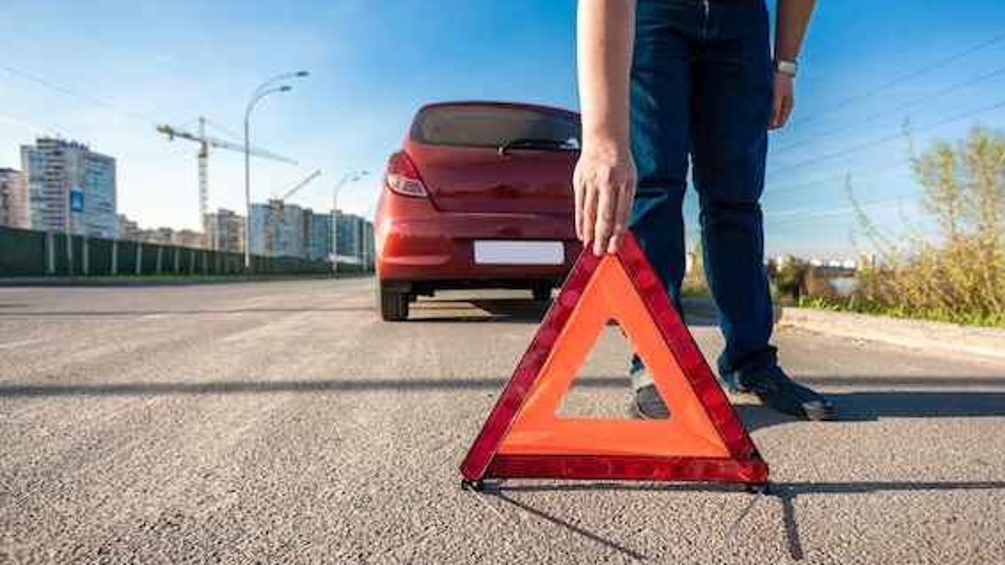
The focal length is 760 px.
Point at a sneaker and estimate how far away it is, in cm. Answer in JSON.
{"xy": [783, 395], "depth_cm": 190.7}
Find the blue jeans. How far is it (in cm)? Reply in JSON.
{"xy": [712, 144], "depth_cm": 207.5}
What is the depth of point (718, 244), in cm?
209.9
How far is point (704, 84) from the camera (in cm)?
205.5
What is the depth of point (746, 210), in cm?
208.7
